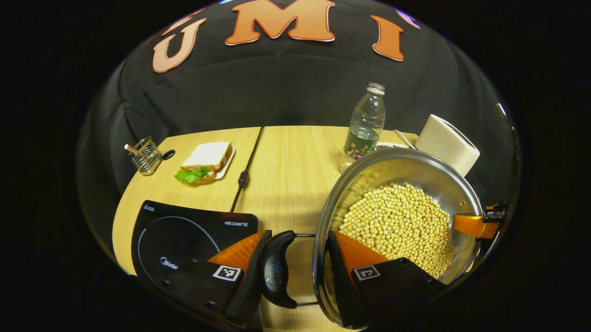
Operator: How much distance lies between the surface at (349,200) and the surface at (380,179), point to point? Use centimetres. Round it.
Robot: 6 cm
Operator: Which is nearest the camera out of the surface at (172,183) and the surface at (261,99)?
Robot: the surface at (172,183)
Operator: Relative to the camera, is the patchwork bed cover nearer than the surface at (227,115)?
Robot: patchwork bed cover not visible
Operator: Is the gap between the camera and the sandwich plate smaller than 60 cm?
Robot: yes
